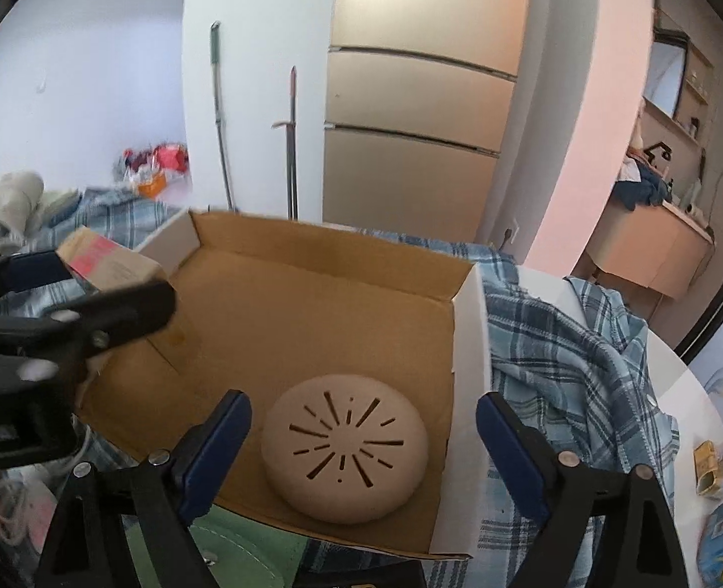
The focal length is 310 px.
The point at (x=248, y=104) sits 1214 millimeters from the camera.
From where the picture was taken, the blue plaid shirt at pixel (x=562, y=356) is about 174 millimeters away.
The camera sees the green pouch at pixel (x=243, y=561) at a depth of 94 millimeters.
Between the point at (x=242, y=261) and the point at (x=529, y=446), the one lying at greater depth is the point at (x=242, y=261).
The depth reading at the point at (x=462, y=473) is 116 millimeters.
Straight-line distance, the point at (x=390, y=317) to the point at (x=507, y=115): 807 millimeters.
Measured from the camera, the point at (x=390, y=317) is 214 millimeters away.
